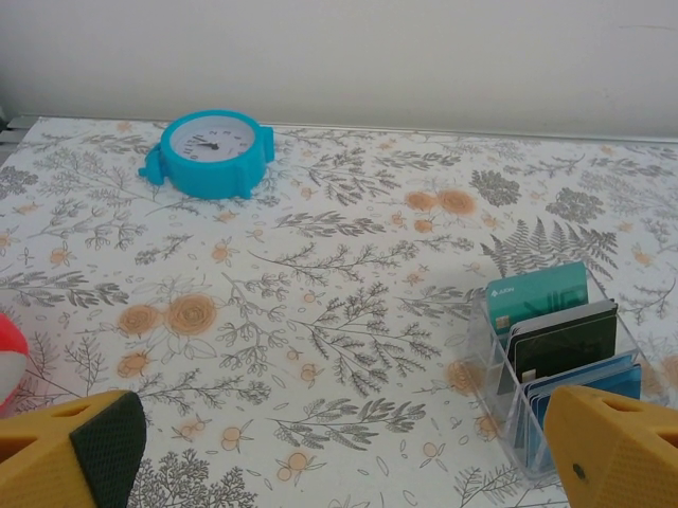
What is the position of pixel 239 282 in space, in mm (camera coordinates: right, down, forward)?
(-82, 24, 363)

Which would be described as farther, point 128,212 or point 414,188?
point 414,188

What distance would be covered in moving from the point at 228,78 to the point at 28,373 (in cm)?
40.0

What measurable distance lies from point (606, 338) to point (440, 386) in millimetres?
122

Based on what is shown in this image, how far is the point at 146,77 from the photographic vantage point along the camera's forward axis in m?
0.53

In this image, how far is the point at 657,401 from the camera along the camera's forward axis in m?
0.32

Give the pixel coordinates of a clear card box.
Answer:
(498, 370)

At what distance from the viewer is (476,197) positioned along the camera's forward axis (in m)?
0.46

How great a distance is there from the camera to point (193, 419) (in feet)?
0.94

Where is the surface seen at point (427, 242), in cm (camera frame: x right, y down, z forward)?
(9.2, -1.1, 41.1)

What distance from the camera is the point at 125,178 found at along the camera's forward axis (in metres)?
0.44

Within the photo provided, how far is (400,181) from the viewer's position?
469 millimetres

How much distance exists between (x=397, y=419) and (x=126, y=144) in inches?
16.35

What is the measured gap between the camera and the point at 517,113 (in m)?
0.59

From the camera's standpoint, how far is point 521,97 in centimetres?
57.1

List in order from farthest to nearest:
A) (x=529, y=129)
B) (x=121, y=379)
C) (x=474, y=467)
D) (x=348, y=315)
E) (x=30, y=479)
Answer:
(x=529, y=129), (x=348, y=315), (x=121, y=379), (x=474, y=467), (x=30, y=479)

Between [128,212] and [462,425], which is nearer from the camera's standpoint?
[462,425]

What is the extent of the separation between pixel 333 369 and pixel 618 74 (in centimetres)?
55.5
